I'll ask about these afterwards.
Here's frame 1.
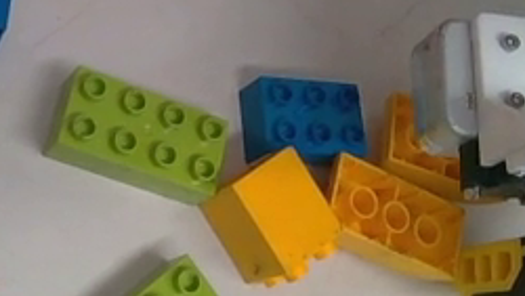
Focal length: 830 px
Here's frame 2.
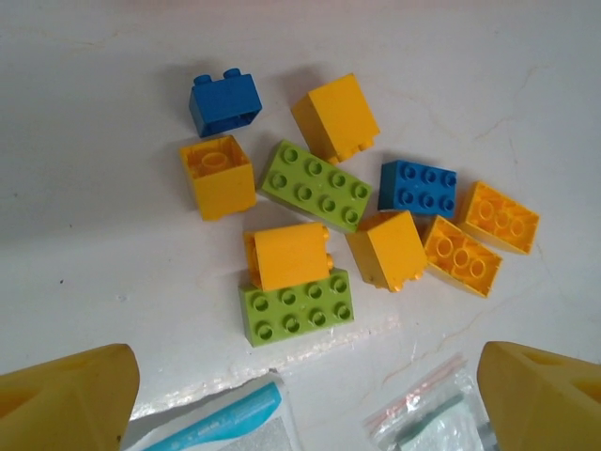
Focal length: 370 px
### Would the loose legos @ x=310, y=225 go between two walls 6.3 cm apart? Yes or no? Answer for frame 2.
yes

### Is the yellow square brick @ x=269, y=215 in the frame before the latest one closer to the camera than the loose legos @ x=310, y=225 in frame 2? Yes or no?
no

